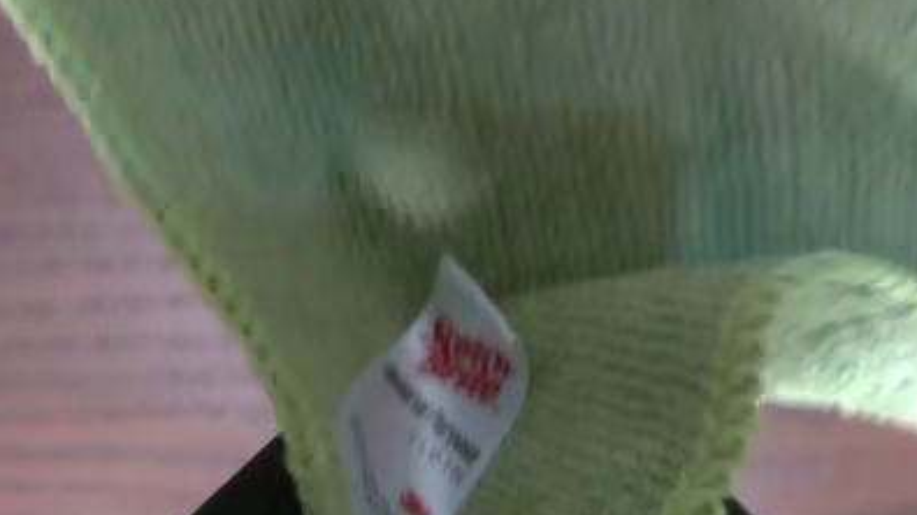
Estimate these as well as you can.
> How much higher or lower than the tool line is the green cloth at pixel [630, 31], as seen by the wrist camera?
2.0 inches up in the tool frame.
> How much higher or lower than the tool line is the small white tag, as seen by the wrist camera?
0.4 inches up in the tool frame.
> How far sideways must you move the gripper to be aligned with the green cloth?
My estimate is 0.8 inches to the right.
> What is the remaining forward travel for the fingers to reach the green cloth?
0.6 inches ahead.
